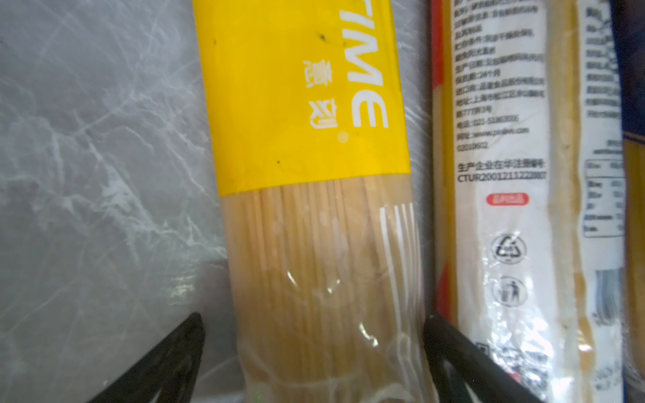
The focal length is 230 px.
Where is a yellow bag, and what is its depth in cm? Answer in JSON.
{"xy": [300, 104], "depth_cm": 7.5}
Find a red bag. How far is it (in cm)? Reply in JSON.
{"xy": [502, 175], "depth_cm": 8.7}
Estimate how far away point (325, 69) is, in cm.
7.5
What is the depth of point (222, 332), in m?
0.101
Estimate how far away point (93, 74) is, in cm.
9.5
